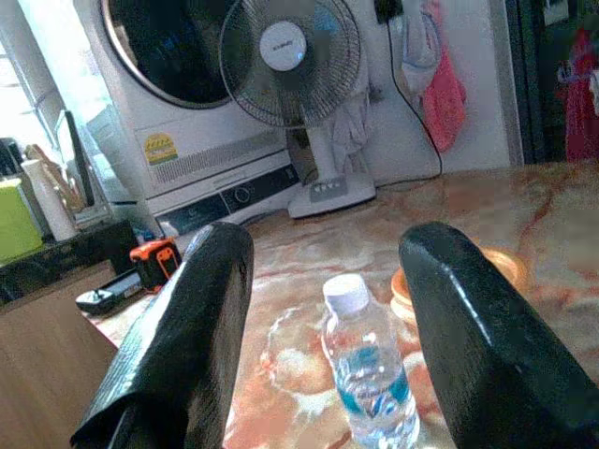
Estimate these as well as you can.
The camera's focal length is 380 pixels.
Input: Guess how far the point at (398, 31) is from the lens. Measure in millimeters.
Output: 996 millimeters
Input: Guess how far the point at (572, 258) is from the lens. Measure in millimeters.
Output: 441 millimeters
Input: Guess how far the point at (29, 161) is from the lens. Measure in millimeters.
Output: 1006 millimeters
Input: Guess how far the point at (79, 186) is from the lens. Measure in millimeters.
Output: 1068 millimeters
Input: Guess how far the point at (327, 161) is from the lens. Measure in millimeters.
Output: 1016 millimeters
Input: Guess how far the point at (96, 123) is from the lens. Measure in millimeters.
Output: 1132 millimeters
